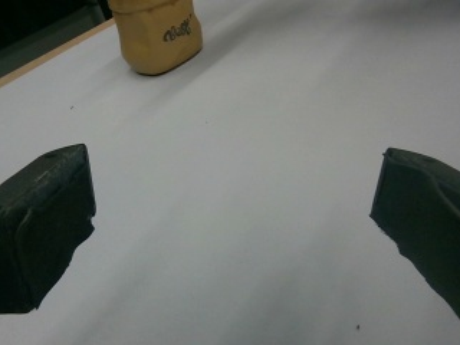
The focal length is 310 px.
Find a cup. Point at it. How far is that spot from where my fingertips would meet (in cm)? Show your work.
Where the fingertips would meet: pixel (239, 178), depth: about 11.2 cm
Cup: pixel (155, 35), depth: about 28.1 cm
Ahead = object depth - fingertip depth = 28.1 - 11.2 = 16.9 cm
Right of the fingertips: about -6.0 cm
Down from the fingertips: about -12.6 cm
Straight-line distance = sqrt(ahead^2 + right^2 + down^2) = sqrt(16.9^2 + (-6.0)^2 + (-12.6)^2) = 21.9 cm
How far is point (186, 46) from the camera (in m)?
0.304
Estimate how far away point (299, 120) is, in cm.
21.8
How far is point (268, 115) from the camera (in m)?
0.229
